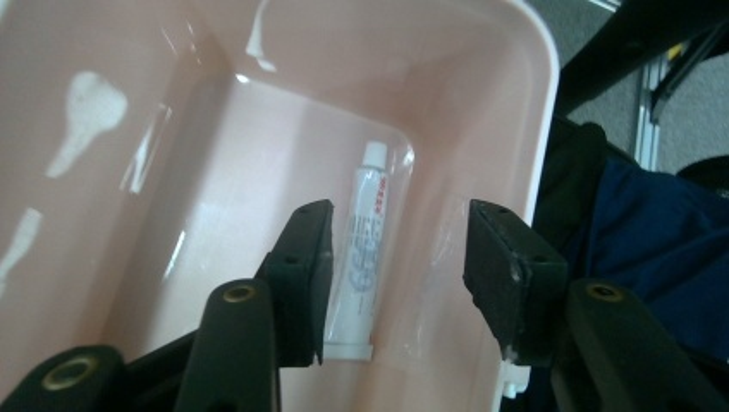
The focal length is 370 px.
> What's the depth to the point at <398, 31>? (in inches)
6.2 in
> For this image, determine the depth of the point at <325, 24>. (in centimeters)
16.5 cm
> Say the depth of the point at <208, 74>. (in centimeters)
21.8 cm
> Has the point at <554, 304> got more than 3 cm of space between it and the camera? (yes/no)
yes
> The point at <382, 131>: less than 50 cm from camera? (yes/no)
yes
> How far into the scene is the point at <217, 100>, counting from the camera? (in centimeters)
22.2 cm
